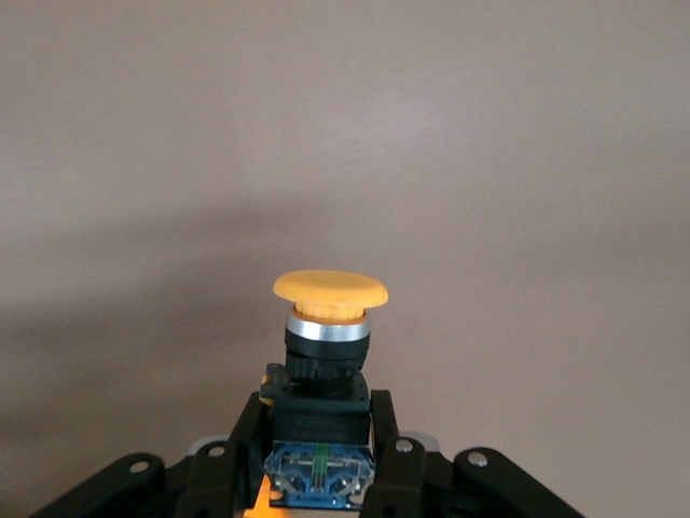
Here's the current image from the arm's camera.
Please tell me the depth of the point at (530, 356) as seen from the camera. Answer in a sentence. The range from the camera to the point at (530, 356) is 46.4 cm.
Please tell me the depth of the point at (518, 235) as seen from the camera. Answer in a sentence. The range from the camera to the point at (518, 235) is 43.4 cm.
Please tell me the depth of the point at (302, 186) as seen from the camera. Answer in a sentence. The range from the camera to the point at (302, 186) is 40.8 cm.
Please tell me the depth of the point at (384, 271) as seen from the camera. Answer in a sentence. The range from the camera to the point at (384, 271) is 43.2 cm.
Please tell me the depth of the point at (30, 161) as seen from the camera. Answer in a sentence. The range from the camera to the point at (30, 161) is 38.5 cm.
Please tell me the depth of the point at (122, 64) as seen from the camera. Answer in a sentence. The range from the camera to the point at (122, 64) is 37.3 cm.
